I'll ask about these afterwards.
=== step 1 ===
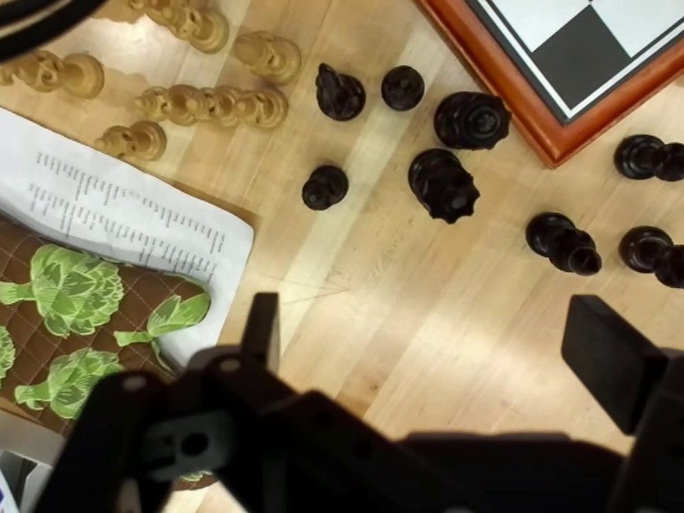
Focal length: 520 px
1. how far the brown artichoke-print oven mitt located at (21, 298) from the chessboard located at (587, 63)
42.4 cm
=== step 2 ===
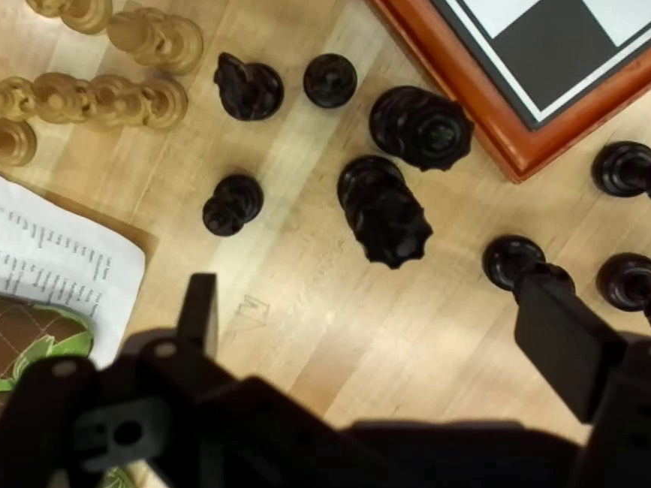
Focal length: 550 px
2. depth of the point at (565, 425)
34.3 cm
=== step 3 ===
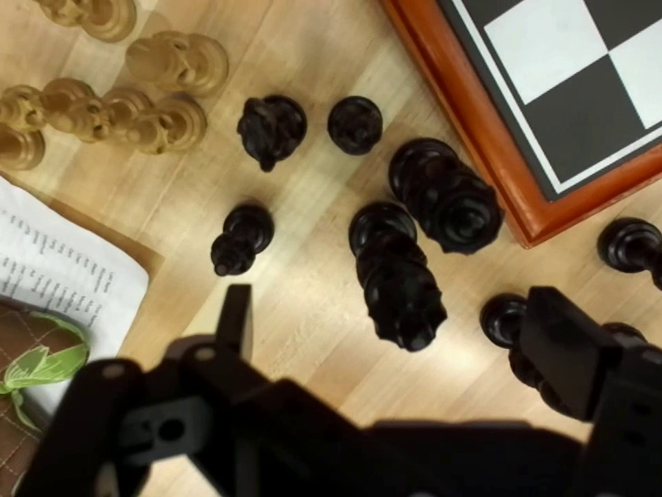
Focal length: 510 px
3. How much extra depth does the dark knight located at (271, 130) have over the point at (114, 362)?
8.0 cm
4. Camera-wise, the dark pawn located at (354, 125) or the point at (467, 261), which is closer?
the dark pawn located at (354, 125)
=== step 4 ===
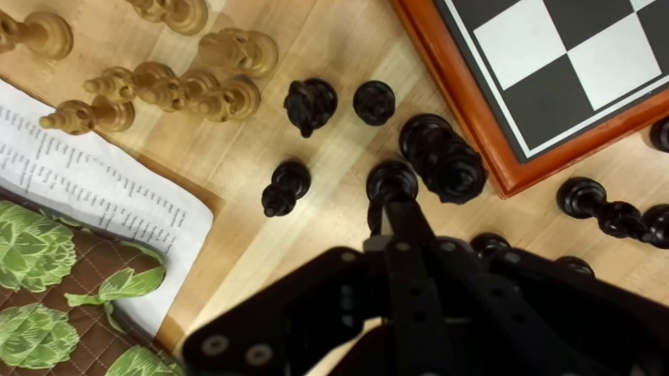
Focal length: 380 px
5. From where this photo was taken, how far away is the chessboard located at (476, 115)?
24.3 cm
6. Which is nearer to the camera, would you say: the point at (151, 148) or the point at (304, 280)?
the point at (304, 280)
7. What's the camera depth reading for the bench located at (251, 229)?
29.3 cm
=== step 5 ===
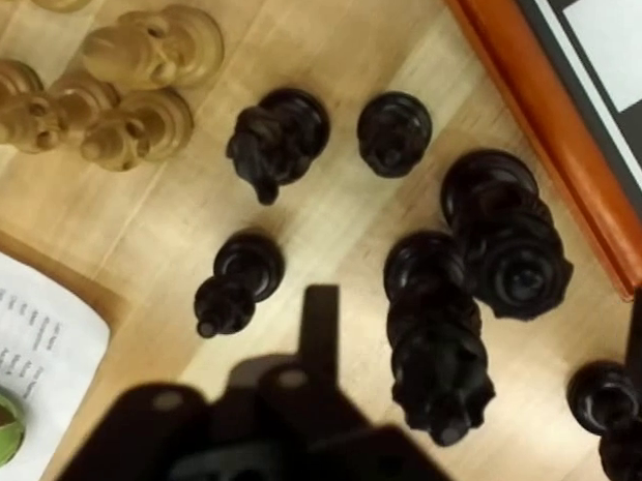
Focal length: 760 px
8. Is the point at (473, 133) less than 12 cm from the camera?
no
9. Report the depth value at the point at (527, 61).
26.1 cm
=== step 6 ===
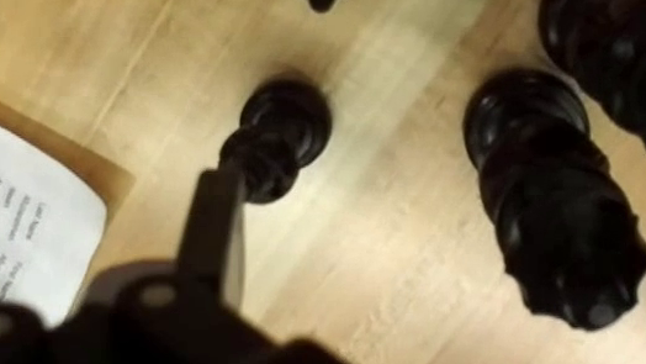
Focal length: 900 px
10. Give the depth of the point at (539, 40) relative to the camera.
26.3 cm
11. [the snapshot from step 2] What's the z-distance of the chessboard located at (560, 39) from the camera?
26.8 cm
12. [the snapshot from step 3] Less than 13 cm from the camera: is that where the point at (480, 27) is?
no
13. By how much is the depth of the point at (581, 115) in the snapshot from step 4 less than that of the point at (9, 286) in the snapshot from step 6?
7.4 cm
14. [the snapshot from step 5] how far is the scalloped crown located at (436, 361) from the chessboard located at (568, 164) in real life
10.8 cm
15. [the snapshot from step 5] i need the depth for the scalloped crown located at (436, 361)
20.2 cm
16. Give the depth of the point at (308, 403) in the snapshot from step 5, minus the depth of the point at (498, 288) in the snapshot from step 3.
-17.3 cm
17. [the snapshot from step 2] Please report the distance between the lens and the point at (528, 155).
28.5 cm
